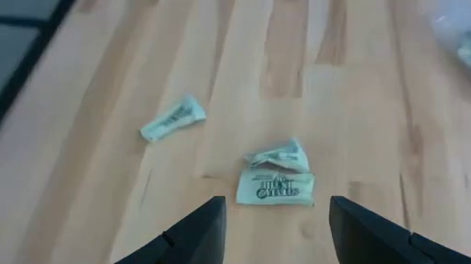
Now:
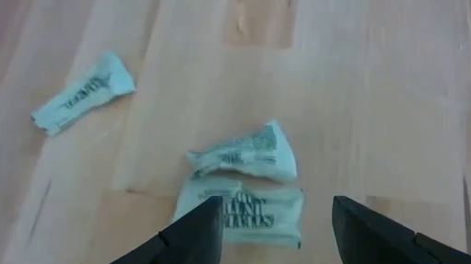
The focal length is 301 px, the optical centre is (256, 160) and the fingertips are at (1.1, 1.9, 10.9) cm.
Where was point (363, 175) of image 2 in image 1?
[346, 168]
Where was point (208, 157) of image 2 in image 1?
[260, 155]
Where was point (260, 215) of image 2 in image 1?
[290, 188]
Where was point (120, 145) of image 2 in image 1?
[198, 150]
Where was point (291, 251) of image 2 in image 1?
[309, 208]
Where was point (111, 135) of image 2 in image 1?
[193, 143]
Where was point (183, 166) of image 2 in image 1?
[240, 162]
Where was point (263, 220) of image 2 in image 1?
[292, 191]
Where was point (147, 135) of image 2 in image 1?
[216, 144]
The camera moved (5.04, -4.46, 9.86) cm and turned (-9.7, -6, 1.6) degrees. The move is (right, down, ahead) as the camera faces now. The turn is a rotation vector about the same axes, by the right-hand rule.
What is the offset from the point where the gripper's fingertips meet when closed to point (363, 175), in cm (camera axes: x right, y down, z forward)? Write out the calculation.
Match in image 1: (346, 168)
Lens distortion: small
Without the rotation = (346, 168) rotated by (9.7, 6, -1.6) degrees = (382, 113)
Shift in y = 113 − 175 = -62 px
Pixels from centre = 113 − 160 = -47 px
Depth = (focal length × move down − pixels from centre × move ahead) ÷ shift = (301 × (-4.46) − (-47) × 9.86) ÷ (-62) = (-1342.46 − (-463.42)) ÷ (-62) = -879.04 ÷ (-62) = 14.2 cm
Right of the camera = (x − centre x) × depth ÷ focal length = (363 − 256) × 14.2 ÷ 301 = 5.0 cm
Down from the camera = (y − centre y) × depth ÷ focal length = (175 − 160) × 14.2 ÷ 301 = 0.7 cm
From the fingertips = (right, down, depth) − fingertips = (5.0, 0.7, 14.2) − (1.1, 1.9, 10.9) = (3.9, -1.2, 3.3) cm
Would the fingertips close on that exact spot? no
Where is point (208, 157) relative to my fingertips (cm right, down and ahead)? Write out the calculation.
Match in image 1: (260, 155)
Lens distortion: small
Without the rotation = (260, 155) rotated by (9.7, 6, -1.6) degrees = (291, 103)
Shift in x = 291 − 208 = 83 px
Pixels from centre = 291 − 256 = 35 px
Depth = (focal length × move right − pixels from centre × move ahead) ÷ shift = (301 × 5.04 − 35 × 9.86) ÷ 83 = (1517.04 − 345.1) ÷ 83 = 1171.94 ÷ 83 = 14.1 cm
Right of the camera = (x − centre x) × depth ÷ focal length = (208 − 256) × 14.1 ÷ 301 = -2.2 cm
Down from the camera = (y − centre y) × depth ÷ focal length = (157 − 160) × 14.1 ÷ 301 = -0.1 cm
From the fingertips = (right, down, depth) − fingertips = (-2.2, -0.1, 14.1) − (1.1, 1.9, 10.9) = (-3.3, -2.0, 3.2) cm
Would the fingertips close on that exact spot? no
